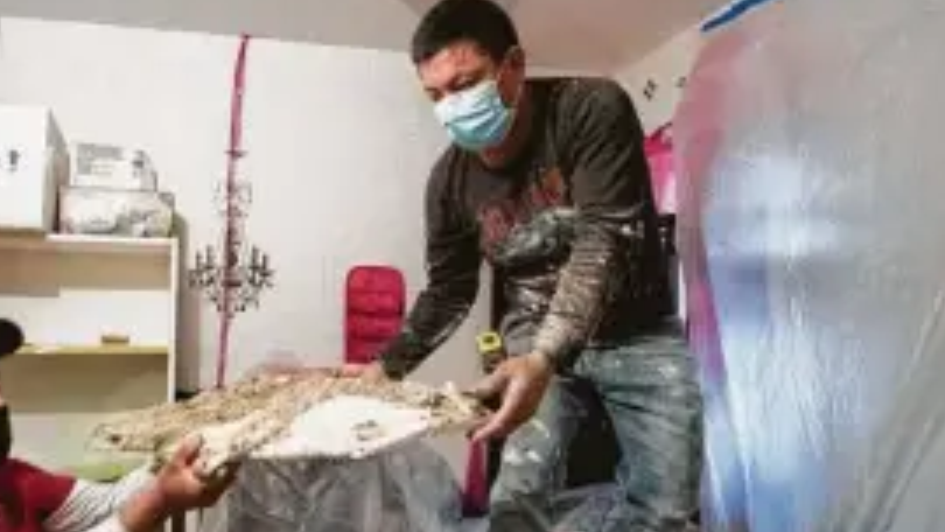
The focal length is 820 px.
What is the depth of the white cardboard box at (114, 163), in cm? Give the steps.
Endpoints: (71, 168), (157, 173)
Actual size ≈ 24.1 cm
Apparent size = √((157 - 71)² + (173 - 168)²) = 86 px
Distance = focal length × actual size / apparent size = 820 × 24.1 / 86 = 229.8 cm
